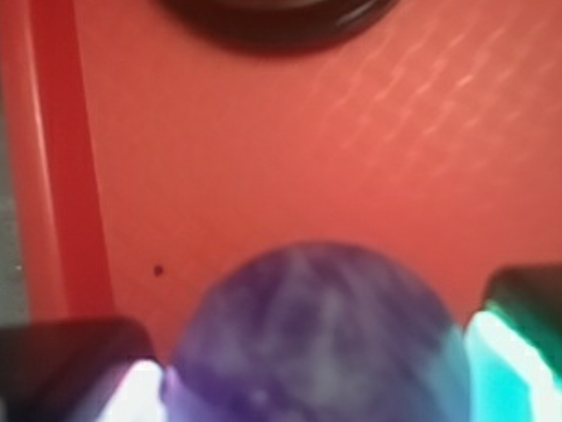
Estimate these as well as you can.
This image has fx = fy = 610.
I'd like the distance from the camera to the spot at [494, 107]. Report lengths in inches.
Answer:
around 6.3 in
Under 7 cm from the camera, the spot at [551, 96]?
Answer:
no
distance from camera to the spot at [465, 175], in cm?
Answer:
around 16.1 cm
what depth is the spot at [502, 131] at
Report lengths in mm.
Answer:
around 160 mm
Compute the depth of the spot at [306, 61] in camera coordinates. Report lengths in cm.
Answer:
around 16.3 cm
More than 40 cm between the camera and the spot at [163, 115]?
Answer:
no
